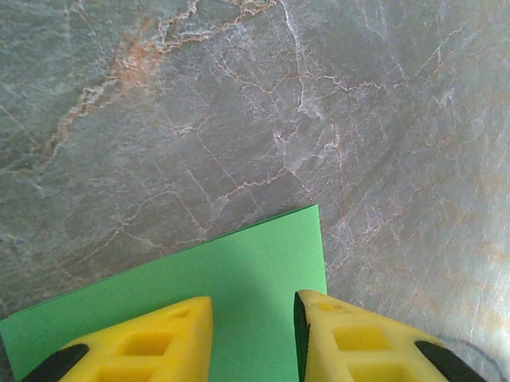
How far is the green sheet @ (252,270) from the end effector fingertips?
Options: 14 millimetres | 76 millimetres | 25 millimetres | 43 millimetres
14 millimetres

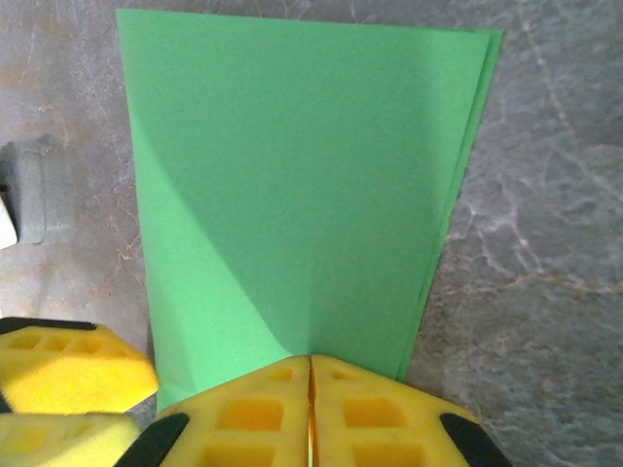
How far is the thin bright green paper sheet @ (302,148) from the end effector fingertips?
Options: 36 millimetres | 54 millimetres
54 millimetres

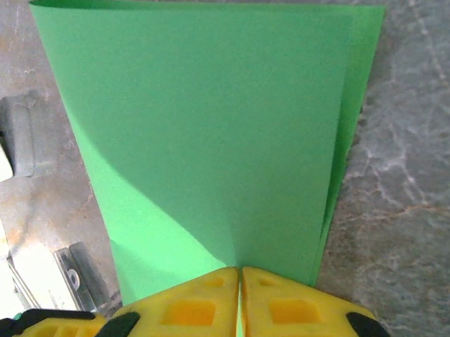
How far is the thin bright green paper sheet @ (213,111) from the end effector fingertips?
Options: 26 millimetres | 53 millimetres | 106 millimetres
53 millimetres

